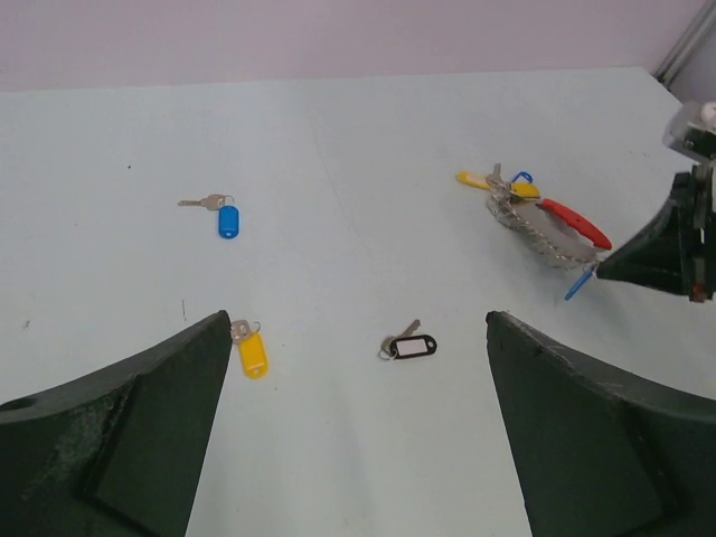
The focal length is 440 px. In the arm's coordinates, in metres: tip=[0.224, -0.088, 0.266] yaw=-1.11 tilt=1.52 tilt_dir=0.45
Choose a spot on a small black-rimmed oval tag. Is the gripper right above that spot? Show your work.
Small black-rimmed oval tag: pixel (416, 346)
Going straight down, the gripper lands at: (324, 480)
Gap right in the picture ≈ 0.086 m
Gap up in the picture ≈ 0.124 m
Picture right, in the arm's axes = (cos(yaw), sin(yaw)) = (cos(-1.11), sin(-1.11)) = (0.445, -0.896)
Picture up, in the arm's axes = (-sin(yaw), cos(yaw)) = (0.896, 0.445)
Move = gap right * picture right + gap up * picture up = 0.086 * (0.445, -0.896) + 0.124 * (0.896, 0.445) = (0.149, -0.022) m
New position = tip + move = (0.224, -0.088) + (0.149, -0.022) = (0.373, -0.110) m
Length of the move = sqrt(0.149^2 + (-0.022)^2) = 0.151 m
Lined up (within 0.02 m)? 0.151 >= 0.02, so no
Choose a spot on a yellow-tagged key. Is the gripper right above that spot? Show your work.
Yellow-tagged key: pixel (250, 341)
Going straight down, the gripper lands at: (324, 480)
Gap right in the picture ≈ -0.076 m
Gap up in the picture ≈ 0.118 m
Picture right, in the arm's axes = (cos(yaw), sin(yaw)) = (cos(-1.11), sin(-1.11)) = (0.445, -0.896)
Picture up, in the arm's axes = (-sin(yaw), cos(yaw)) = (0.896, 0.445)
Move = gap right * picture right + gap up * picture up = -0.076 * (0.445, -0.896) + 0.118 * (0.896, 0.445) = (0.072, 0.121) m
New position = tip + move = (0.224, -0.088) + (0.072, 0.121) = (0.296, 0.033) m
Length of the move = sqrt(0.072^2 + 0.121^2) = 0.141 m
Lined up (within 0.02 m)? 0.141 >= 0.02, so no
